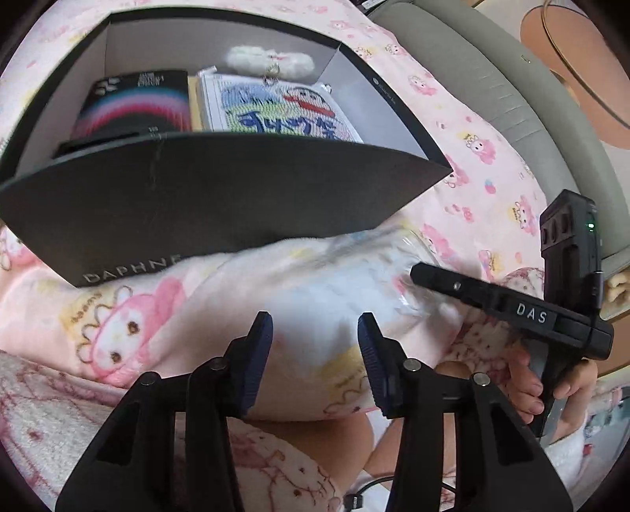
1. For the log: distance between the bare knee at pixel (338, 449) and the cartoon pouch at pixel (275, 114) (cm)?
roughly 29.2 cm
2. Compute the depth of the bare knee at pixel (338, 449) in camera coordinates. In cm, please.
Around 14.1 cm.
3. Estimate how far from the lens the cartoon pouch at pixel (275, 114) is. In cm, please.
The cartoon pouch at pixel (275, 114) sits about 19.9 cm away.
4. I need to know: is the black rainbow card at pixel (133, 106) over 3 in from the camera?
Yes.
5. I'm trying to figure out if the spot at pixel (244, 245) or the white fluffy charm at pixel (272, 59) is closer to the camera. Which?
The spot at pixel (244, 245) is in front.
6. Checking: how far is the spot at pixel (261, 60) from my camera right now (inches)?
It's about 7.5 in away.
